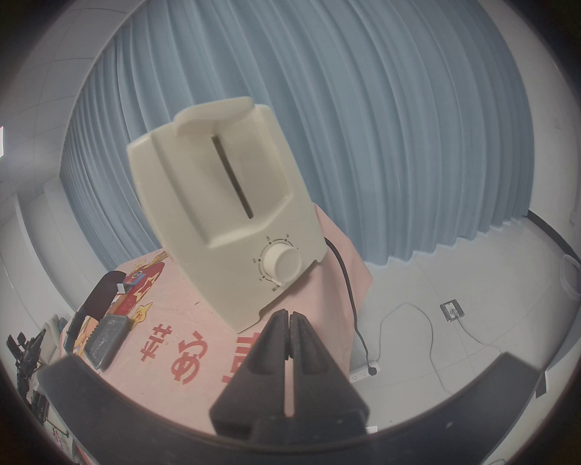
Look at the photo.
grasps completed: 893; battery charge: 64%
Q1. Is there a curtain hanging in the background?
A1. Yes, there is.

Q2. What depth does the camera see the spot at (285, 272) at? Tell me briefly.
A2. Maybe 11.6 cm.

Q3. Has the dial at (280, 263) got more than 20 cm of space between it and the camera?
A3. No

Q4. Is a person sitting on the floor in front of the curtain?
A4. No, nobody is.

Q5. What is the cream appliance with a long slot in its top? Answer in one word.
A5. Toaster

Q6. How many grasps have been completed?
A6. 893 grasps

